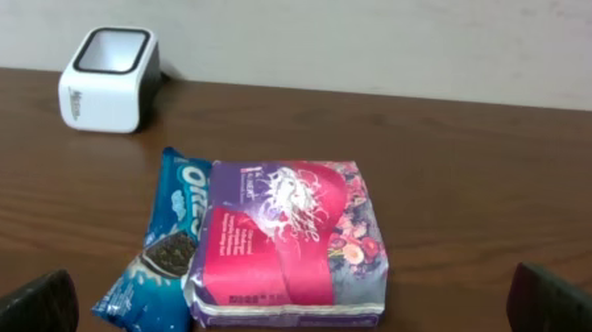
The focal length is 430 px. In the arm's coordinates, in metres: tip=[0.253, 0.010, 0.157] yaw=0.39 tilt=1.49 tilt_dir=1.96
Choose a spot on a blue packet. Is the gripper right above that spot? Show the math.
Blue packet: pixel (141, 304)
Where the gripper would land: below the image
Error right in the image ≈ -0.081 m
Error up in the image ≈ 0.107 m
Image right, in the arm's axes = (cos(yaw), sin(yaw)) = (cos(0.39), sin(0.39)) = (0.925, 0.380)
Image up, in the arm's axes = (-sin(yaw), cos(yaw)) = (-0.380, 0.925)
Move = error right × image right + error up × image up = -0.081 × (0.925, 0.380) + 0.107 × (-0.380, 0.925) = (-0.116, 0.068) m
Goal = tip + move = (0.253, 0.010) + (-0.116, 0.068) = (0.137, 0.078) m
Distance to move = √((-0.116)² + 0.068²) = 0.134 m
Lined up (within 0.02 m)? 0.134 ≥ 0.02, so no
